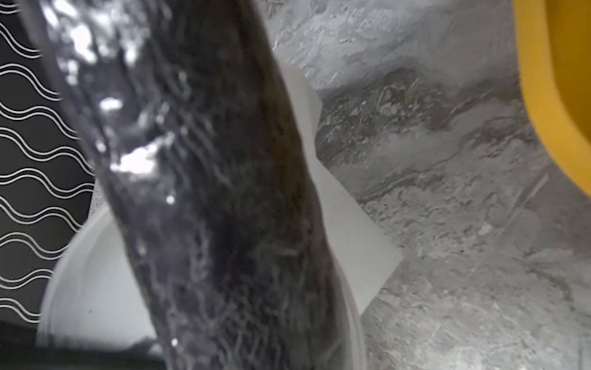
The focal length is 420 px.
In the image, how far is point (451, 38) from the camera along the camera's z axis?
0.731 feet

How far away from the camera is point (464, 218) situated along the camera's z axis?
19.5 centimetres

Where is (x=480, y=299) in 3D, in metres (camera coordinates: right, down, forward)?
(0.078, 0.046, 0.181)

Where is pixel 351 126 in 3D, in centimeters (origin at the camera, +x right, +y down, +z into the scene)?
(3.2, -3.2, 25.6)

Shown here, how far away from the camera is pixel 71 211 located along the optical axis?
57.9 centimetres

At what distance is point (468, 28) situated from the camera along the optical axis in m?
0.218

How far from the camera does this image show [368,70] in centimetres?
25.6

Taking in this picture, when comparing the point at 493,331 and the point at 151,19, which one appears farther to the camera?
the point at 493,331

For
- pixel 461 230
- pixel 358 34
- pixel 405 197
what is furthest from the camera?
pixel 358 34

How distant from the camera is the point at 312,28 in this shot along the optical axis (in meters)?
0.301

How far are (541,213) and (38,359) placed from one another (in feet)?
0.600

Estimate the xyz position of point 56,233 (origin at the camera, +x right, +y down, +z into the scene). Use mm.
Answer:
(-332, 63, 564)

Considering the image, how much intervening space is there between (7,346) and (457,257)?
0.173 metres

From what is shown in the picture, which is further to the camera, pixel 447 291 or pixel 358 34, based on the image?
pixel 358 34

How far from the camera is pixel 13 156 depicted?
538 mm

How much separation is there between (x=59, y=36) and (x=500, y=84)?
190 mm

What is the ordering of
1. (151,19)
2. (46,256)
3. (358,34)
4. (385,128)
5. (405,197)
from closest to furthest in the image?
(151,19)
(405,197)
(385,128)
(358,34)
(46,256)

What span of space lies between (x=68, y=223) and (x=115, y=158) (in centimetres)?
59.4

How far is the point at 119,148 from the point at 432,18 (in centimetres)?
21.3

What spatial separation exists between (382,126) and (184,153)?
190 mm

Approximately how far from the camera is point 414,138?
22.4 centimetres

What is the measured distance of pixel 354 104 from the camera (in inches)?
10.16

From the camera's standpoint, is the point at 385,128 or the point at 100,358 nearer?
the point at 100,358
